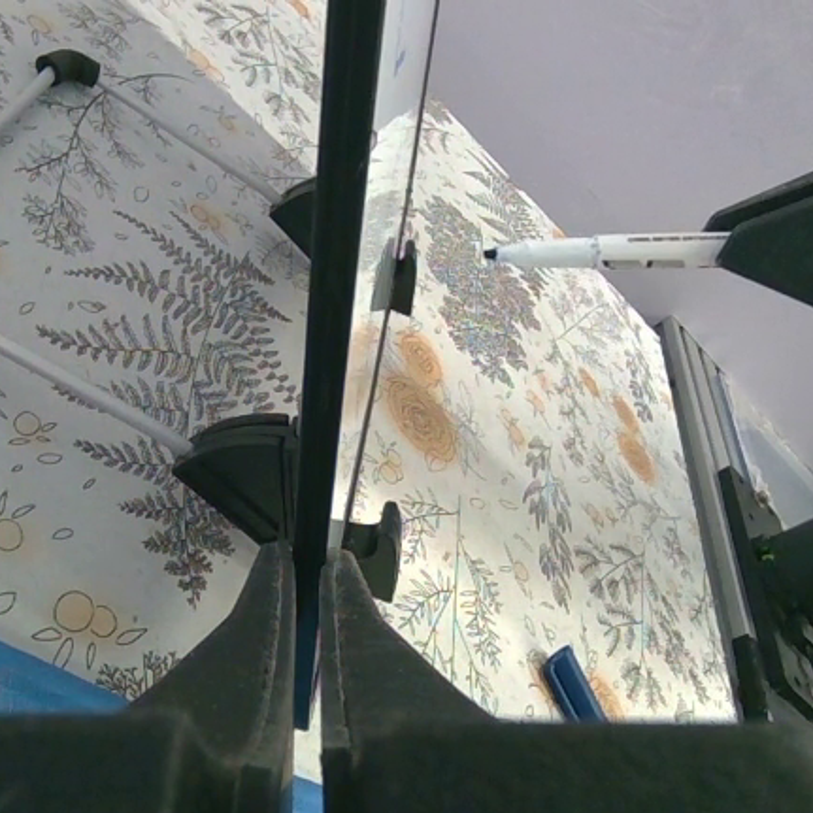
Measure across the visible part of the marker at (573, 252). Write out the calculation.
Real size ≈ 7.0 cm
Endpoints: (483, 254), (721, 250)
Size in the image = sqrt((721 - 483)^2 + (254 - 250)^2) = 238 px
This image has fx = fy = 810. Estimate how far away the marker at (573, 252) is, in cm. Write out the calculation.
Distance = focal length * real size / size in the image = 810 * 7.0 / 238 = 23.8 cm
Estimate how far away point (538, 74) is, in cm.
65.8
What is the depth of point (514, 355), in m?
0.470
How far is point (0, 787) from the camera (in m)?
0.032
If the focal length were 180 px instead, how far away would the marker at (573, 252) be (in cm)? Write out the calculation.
Distance = focal length * real size / size in the image = 180 * 7.0 / 238 = 5.3 cm
